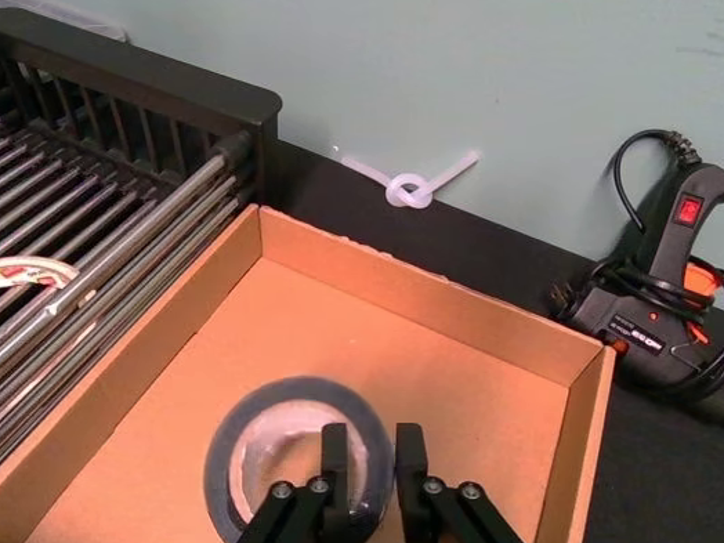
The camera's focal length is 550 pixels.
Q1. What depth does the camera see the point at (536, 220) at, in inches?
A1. approx. 13.7 inches

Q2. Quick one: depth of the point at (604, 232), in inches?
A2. approx. 12.9 inches

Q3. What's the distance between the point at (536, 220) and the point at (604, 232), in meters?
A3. approx. 0.041 meters

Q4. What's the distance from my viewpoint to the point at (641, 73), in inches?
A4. approx. 10.4 inches

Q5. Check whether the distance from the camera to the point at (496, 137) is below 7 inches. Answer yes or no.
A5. no

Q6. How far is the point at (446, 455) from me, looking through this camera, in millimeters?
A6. approx. 253 millimeters

